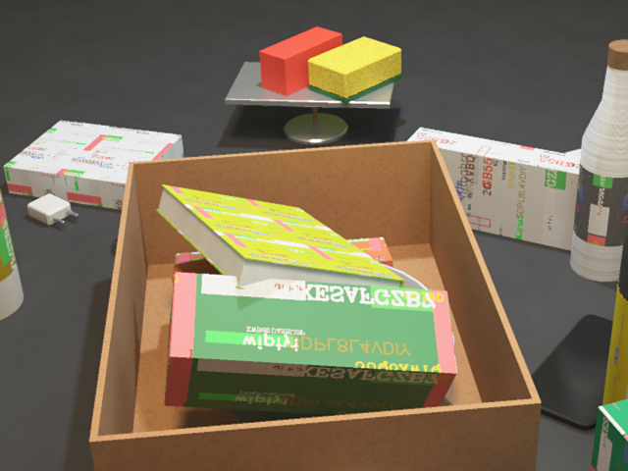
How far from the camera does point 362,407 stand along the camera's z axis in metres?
0.803

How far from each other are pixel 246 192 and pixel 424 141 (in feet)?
0.597

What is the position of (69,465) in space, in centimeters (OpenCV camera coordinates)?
(-19.5, 18.4, 86.0)

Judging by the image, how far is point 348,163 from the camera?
1061 millimetres

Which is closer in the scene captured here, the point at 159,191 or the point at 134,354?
the point at 134,354

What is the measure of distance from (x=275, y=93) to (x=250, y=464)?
0.656 meters

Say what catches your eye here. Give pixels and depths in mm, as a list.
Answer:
- phone [576, 374]: 919 mm
- box [511, 186]: 1095 mm

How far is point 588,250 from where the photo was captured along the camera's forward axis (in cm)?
104.1

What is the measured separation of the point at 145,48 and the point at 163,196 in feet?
2.425

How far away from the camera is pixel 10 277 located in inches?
40.60

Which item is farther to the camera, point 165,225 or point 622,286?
point 165,225

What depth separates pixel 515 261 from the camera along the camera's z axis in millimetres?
1087

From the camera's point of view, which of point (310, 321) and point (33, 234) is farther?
point (33, 234)

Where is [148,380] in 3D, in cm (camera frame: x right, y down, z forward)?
(-14.5, 12.7, 94.4)

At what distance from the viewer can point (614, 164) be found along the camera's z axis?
0.984m

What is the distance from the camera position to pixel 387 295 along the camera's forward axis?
31.40 inches

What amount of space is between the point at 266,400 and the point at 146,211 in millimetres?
341

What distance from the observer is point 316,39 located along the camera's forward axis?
51.66 inches
